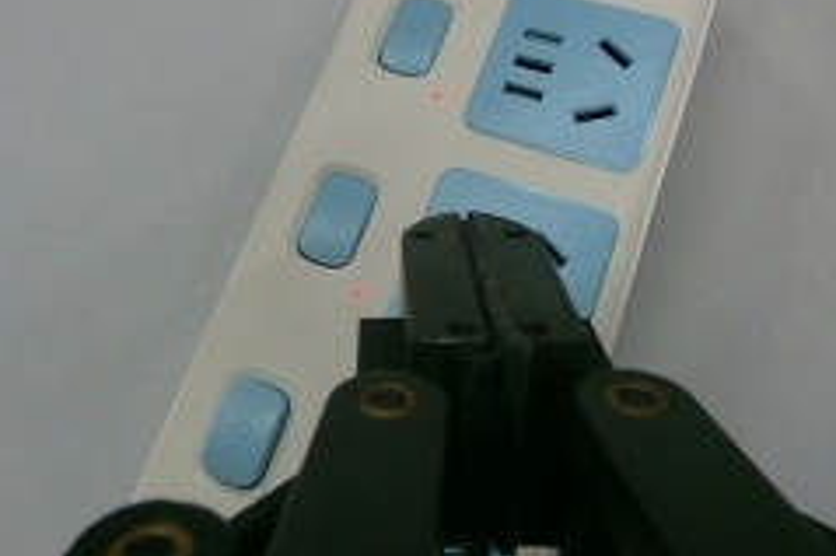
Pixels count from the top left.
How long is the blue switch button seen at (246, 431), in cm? Roughly 1.8 cm.
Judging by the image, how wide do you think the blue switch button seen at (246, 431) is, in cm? Roughly 1.2 cm.
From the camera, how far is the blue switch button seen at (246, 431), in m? Roughly 0.135 m.
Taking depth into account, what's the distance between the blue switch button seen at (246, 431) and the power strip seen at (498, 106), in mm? Roughly 77 mm.
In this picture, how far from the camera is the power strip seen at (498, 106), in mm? Roughly 148 mm.
